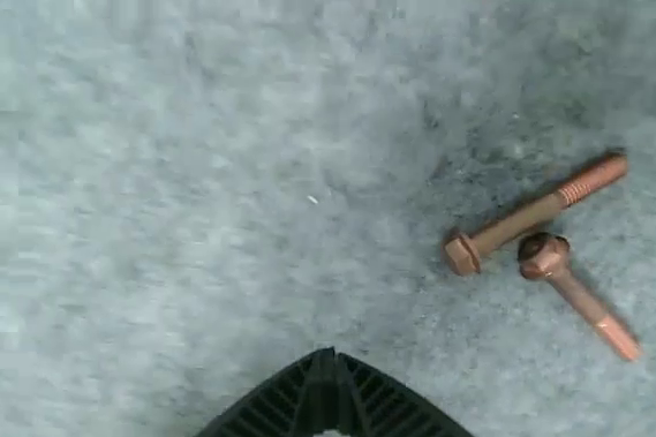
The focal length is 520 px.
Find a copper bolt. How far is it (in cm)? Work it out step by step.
Pixel: (465, 250)
Edge pixels: (448, 261), (626, 171)
Size in pixels = √((626 - 448)² + (261 - 171)²) = 199 px
Real size ≈ 7.5 cm
Distance from the camera = focal length × real size / size in pixels = 520 × 7.5 / 199 = 19.6 cm
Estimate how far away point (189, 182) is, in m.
0.188
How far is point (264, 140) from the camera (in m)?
0.186
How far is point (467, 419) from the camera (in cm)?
23.3
